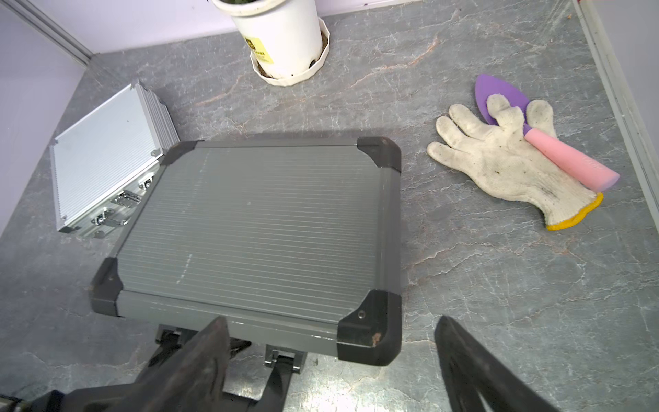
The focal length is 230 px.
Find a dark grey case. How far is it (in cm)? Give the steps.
Pixel: (262, 233)
Endpoints: (245, 143), (245, 339)
Size in the image = 339 - 143 = 196 px
Actual size ~ 21.6 cm
Distance = focal length * actual size / size in the image = 230 * 21.6 / 196 = 25.3 cm
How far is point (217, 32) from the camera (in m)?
0.566
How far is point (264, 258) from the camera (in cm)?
23.9
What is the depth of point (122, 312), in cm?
24.2
